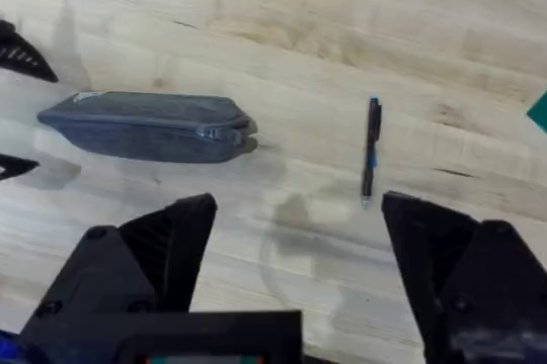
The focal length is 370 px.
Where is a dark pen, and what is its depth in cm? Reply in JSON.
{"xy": [376, 107], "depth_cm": 47.9}
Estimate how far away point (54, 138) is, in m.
0.49
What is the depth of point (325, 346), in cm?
47.6
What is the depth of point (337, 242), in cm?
48.0
